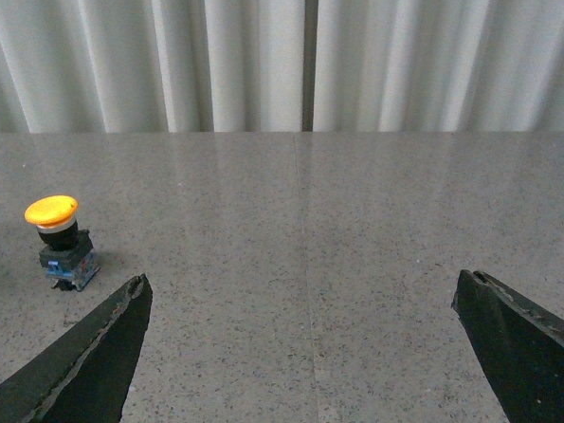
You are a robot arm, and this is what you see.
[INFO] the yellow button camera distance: 290 millimeters.
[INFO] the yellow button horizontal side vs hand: Left.
